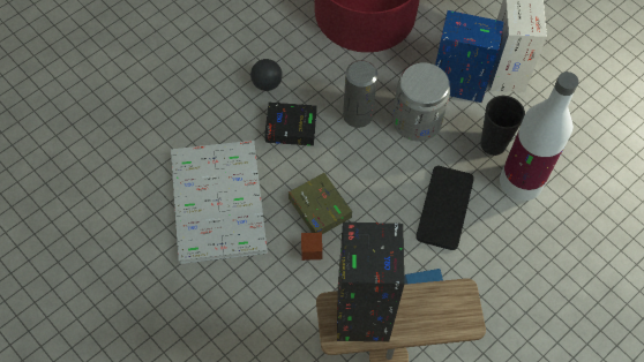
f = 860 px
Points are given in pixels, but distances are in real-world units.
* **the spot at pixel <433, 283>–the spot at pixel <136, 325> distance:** 48 centimetres.
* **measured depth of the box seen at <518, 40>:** 145 centimetres.
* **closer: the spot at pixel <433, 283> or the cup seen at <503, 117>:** The spot at pixel <433, 283>.
